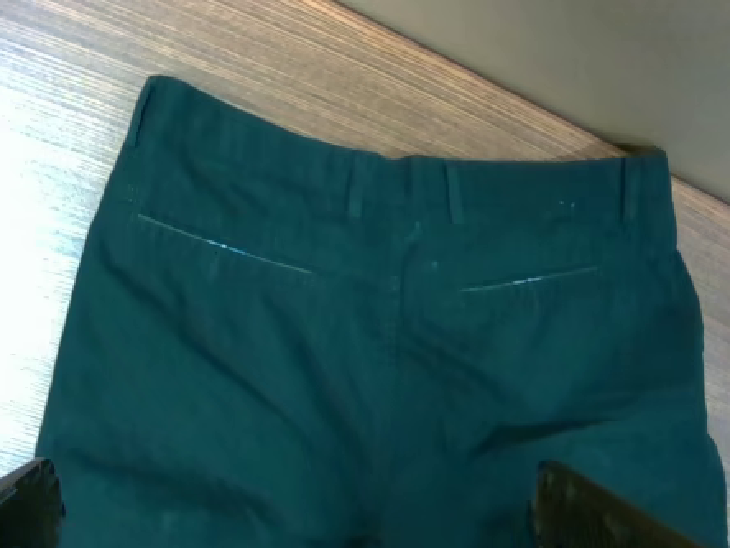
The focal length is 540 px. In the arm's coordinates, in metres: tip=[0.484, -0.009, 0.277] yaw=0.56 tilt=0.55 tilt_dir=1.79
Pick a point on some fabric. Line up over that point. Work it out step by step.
Fabric: at (374, 328)
Spot straight below the gripper: (216, 367)
Offset right in the image ≈ 0.117 m
Offset up in the image ≈ 0.028 m
Image right, in the arm's axes = (cos(yaw), sin(yaw)) = (cos(0.56), sin(0.56)) = (0.847, 0.531)
Image up, in the arm's axes = (-sin(yaw), cos(yaw)) = (-0.531, 0.847)
Move = offset right × image right + offset up × image up = 0.117 × (0.847, 0.531) + 0.028 × (-0.531, 0.847) = (0.084, 0.086) m
Target = tip + move = (0.484, -0.009) + (0.084, 0.086) = (0.568, 0.077) m
Distance to move = √(0.084² + 0.086²) = 0.120 m
Lined up to begin with (within 0.02 m)? 0.120 ≥ 0.02, so no
